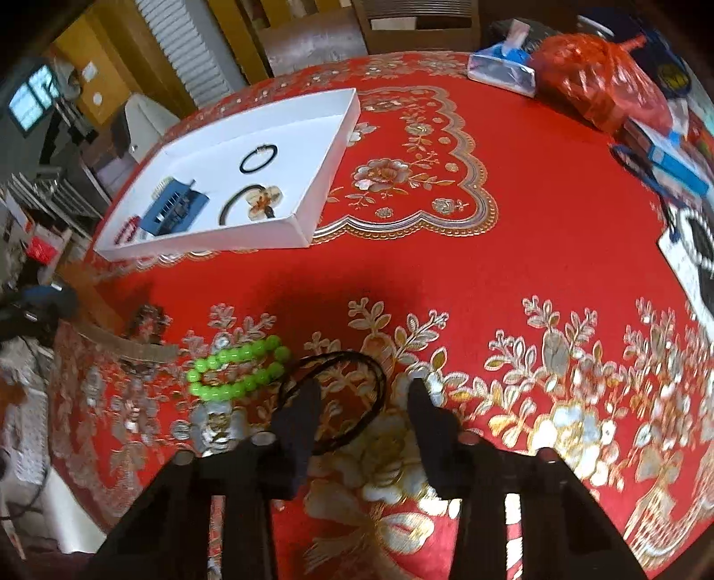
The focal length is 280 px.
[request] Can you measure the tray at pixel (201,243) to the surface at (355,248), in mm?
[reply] 131
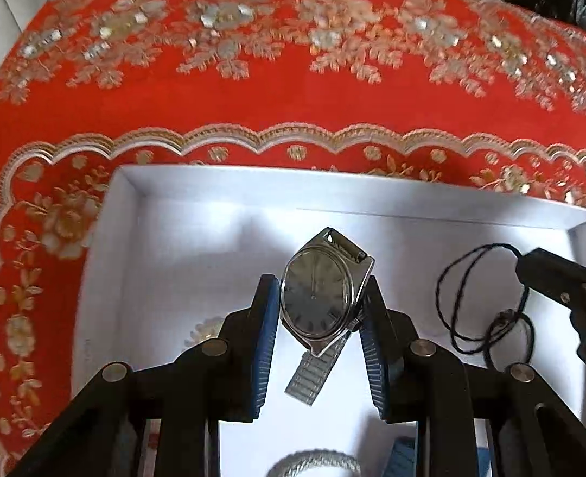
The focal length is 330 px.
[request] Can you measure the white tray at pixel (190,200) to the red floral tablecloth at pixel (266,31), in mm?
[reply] 167
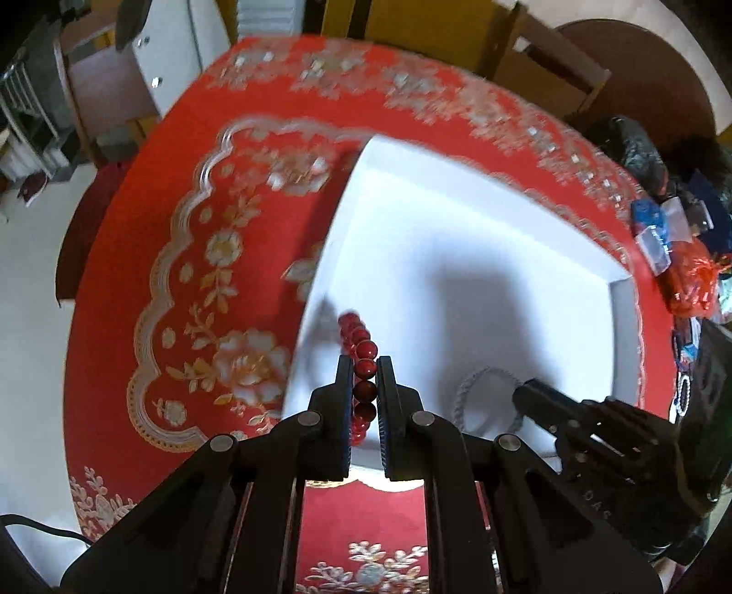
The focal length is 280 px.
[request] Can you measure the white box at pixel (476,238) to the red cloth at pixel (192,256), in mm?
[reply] 216
